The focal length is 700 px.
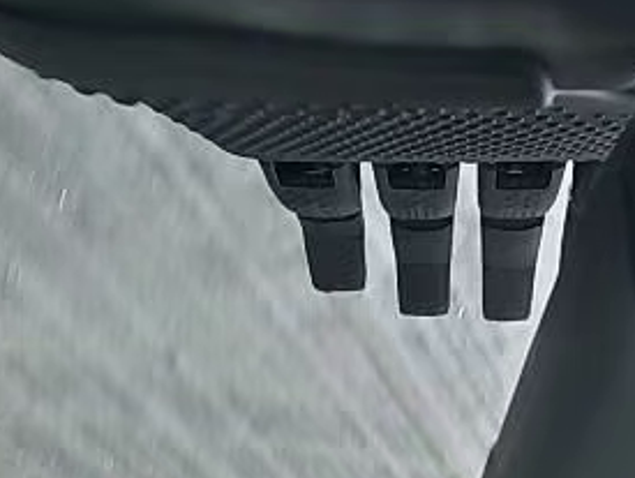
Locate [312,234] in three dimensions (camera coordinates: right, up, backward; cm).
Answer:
(-0.1, 0.1, -17.7)

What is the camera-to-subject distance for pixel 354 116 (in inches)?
3.27

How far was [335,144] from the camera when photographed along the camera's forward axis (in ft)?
0.308

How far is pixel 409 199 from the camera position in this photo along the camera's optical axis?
157 millimetres

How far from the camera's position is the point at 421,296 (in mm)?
202

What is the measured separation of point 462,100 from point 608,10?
15 millimetres

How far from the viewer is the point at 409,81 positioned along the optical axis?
0.058 meters

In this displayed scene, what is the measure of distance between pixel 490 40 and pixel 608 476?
0.036 m

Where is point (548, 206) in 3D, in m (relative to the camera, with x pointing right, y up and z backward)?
(0.053, 0.008, -0.155)

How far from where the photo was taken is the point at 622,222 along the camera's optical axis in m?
0.052

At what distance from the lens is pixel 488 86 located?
0.188 ft

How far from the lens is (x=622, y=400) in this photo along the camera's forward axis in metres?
0.051

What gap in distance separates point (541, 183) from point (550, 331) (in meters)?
0.082

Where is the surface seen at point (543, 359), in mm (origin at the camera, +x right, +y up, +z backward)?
(20, -11, -59)

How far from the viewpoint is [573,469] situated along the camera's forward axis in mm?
55

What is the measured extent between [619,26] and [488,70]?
0.011 metres
